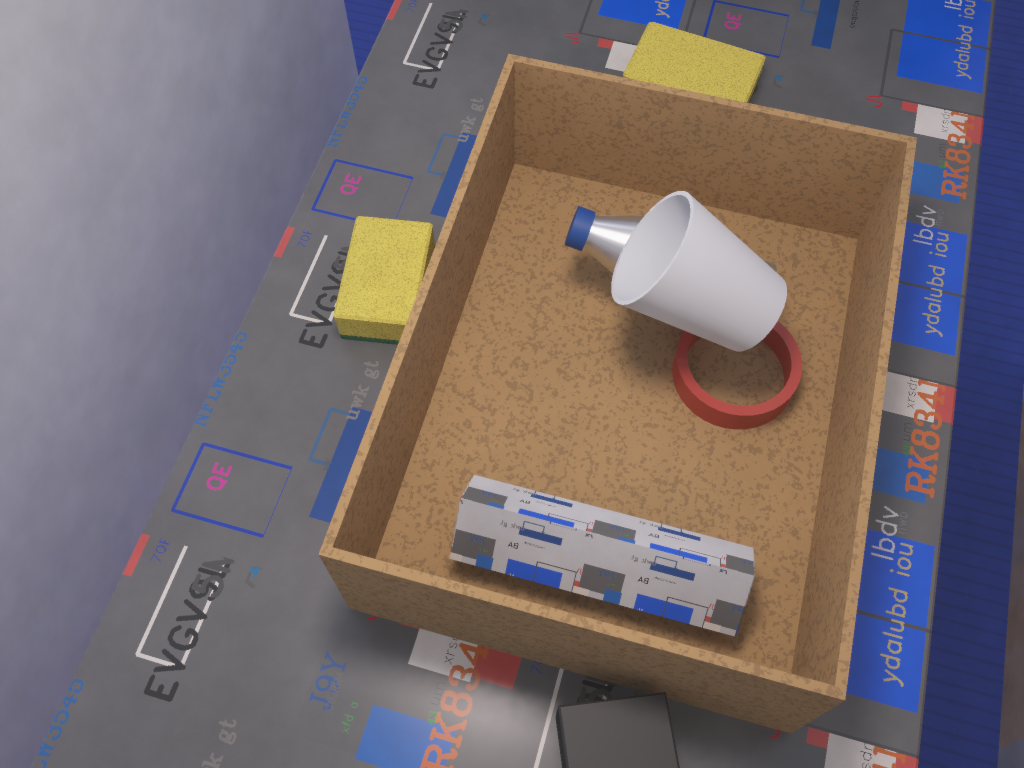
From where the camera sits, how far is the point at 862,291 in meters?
0.744

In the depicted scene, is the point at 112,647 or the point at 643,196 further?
the point at 643,196

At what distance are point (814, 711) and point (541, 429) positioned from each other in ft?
0.887

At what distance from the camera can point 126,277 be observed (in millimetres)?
920

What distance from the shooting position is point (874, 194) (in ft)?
2.525

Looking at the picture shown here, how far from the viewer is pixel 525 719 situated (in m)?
0.654

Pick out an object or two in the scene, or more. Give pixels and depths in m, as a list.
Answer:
- cup (699, 276): 0.632 m

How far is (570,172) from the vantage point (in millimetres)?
846

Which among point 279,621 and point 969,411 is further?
point 969,411

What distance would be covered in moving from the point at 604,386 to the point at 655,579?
168 millimetres

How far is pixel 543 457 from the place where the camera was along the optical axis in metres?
0.734

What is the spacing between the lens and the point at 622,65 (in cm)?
91.0

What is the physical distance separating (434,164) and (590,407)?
26.1 cm

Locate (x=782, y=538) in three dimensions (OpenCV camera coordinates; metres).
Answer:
(0.188, 0.107, 0.706)

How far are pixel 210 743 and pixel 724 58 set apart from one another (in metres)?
0.675

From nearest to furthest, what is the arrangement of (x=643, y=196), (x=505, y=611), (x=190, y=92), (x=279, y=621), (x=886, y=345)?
(x=505, y=611), (x=886, y=345), (x=279, y=621), (x=643, y=196), (x=190, y=92)

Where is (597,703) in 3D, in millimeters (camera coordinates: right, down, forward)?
(52, 193, 612)

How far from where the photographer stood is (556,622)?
567mm
